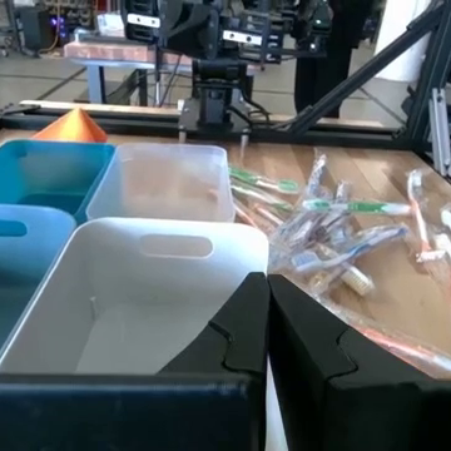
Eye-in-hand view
To center on the white bin near x=165, y=179, the arm must translate left.
